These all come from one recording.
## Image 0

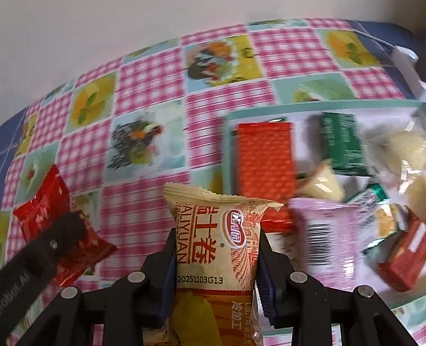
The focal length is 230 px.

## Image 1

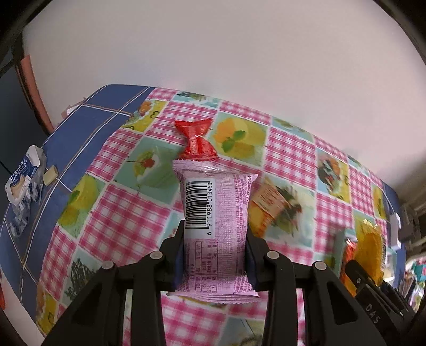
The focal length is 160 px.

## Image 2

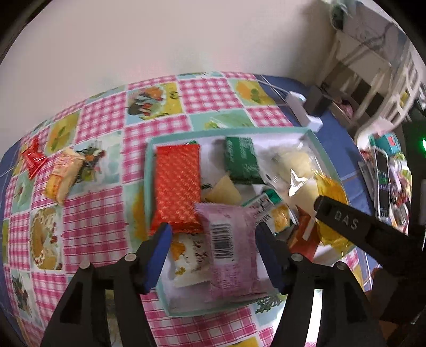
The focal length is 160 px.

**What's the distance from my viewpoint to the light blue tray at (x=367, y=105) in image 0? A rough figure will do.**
About 233 millimetres

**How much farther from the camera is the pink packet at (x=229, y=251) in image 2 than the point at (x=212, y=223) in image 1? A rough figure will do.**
46 millimetres

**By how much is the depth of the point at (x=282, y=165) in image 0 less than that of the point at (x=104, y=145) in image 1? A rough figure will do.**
74 millimetres

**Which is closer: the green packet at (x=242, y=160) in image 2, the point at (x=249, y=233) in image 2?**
The point at (x=249, y=233) in image 2

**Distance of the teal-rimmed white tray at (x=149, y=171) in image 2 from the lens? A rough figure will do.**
About 204 millimetres

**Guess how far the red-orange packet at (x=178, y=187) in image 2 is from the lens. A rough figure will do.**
About 185 millimetres

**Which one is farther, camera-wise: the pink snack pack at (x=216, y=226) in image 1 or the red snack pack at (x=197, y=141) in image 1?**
The red snack pack

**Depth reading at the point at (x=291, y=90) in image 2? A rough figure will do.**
About 407 millimetres

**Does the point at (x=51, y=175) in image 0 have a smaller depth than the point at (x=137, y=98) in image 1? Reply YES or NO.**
YES

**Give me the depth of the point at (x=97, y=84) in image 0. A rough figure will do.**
About 389 millimetres

